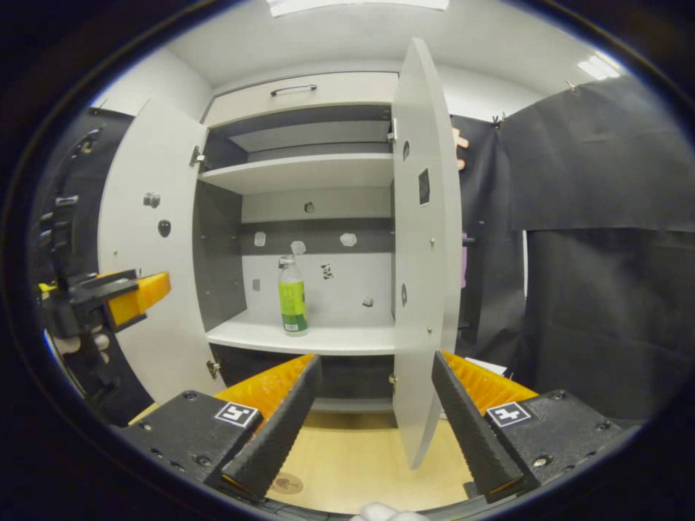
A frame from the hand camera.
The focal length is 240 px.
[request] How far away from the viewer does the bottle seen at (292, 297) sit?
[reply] About 54.5 centimeters
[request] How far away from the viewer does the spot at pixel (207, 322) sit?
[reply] About 49.5 centimeters
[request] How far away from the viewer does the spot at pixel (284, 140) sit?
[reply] About 62.0 centimeters
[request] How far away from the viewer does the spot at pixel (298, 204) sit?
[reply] About 70.0 centimeters
